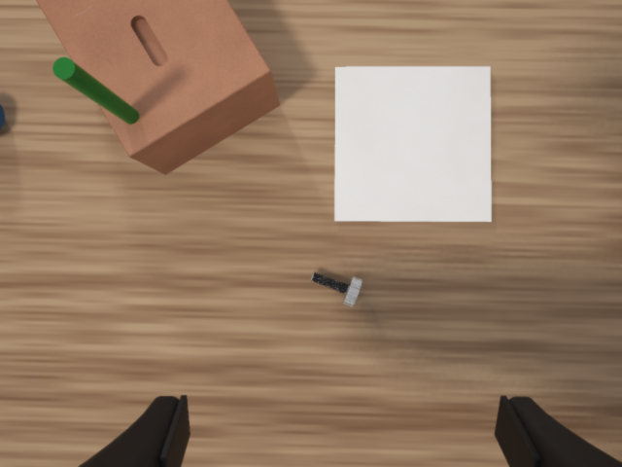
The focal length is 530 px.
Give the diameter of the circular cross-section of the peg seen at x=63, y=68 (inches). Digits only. 0.3
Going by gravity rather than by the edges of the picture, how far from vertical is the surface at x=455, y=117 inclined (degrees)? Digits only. 90
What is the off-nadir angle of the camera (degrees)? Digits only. 2
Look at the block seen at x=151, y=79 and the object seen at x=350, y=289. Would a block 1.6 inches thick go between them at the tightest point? Yes.
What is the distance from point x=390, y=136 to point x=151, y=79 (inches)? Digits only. 4.6
